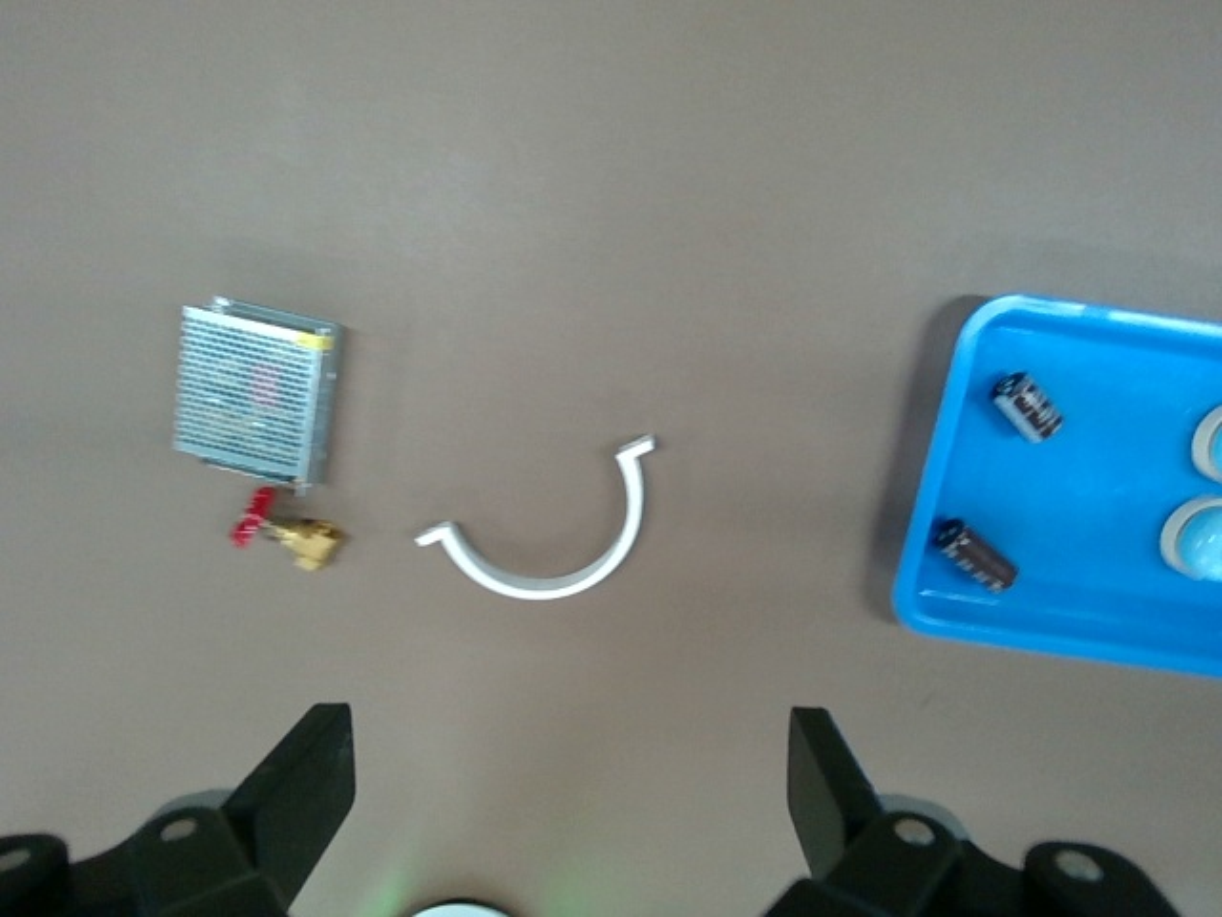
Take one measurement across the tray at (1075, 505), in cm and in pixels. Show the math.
Actual size ≈ 26.3 cm
Edges: (1054, 651), (1103, 309)
Size in the image = √((1103 − 1054)² + (651 − 309)²) = 345 px
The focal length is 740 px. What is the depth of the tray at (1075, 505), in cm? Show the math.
Depth = focal length × actual size ÷ size in the image = 740 × 26.3 ÷ 345 = 56.4 cm
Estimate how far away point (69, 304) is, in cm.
56.7
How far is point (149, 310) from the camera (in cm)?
56.7
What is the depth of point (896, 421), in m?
0.57
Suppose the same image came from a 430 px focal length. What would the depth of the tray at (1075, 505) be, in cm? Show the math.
Depth = focal length × actual size ÷ size in the image = 430 × 26.3 ÷ 345 = 32.8 cm
